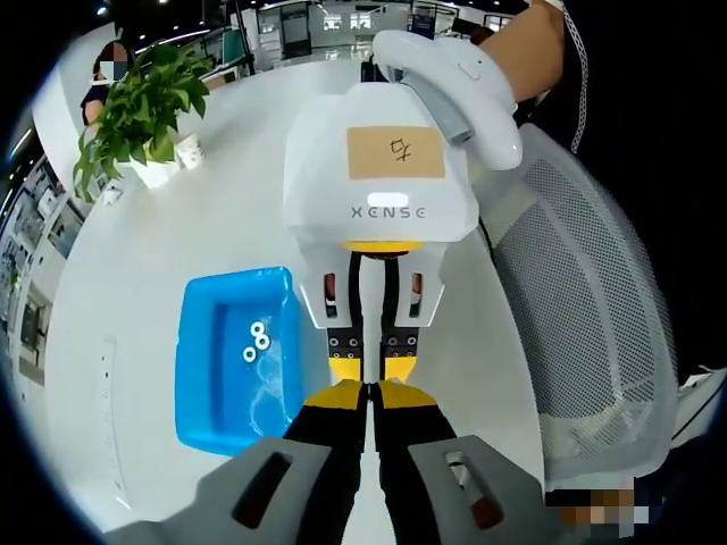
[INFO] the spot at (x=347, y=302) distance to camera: 14 centimetres.
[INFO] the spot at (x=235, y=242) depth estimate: 29 centimetres.
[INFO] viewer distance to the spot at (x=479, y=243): 29 centimetres.
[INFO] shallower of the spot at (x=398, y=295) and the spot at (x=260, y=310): The spot at (x=398, y=295).
